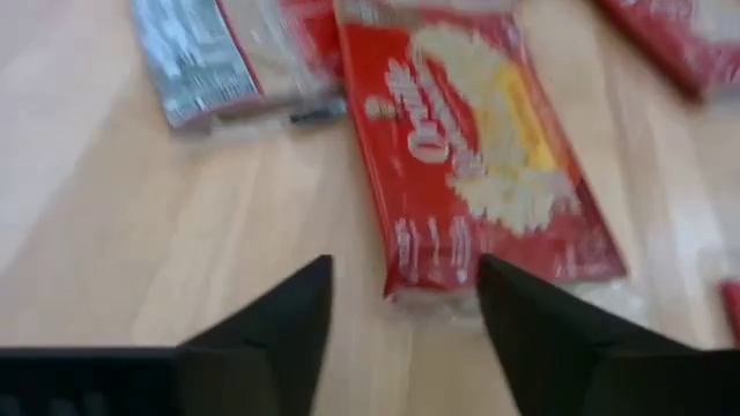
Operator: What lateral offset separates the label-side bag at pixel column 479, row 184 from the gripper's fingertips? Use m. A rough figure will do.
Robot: 0.03 metres right.
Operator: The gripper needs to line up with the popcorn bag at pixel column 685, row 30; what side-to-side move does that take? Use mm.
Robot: 178 millimetres right.
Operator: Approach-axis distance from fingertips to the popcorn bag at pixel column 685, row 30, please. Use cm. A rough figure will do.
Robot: 15 centimetres.
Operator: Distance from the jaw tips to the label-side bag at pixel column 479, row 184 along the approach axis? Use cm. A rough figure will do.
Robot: 5 centimetres.
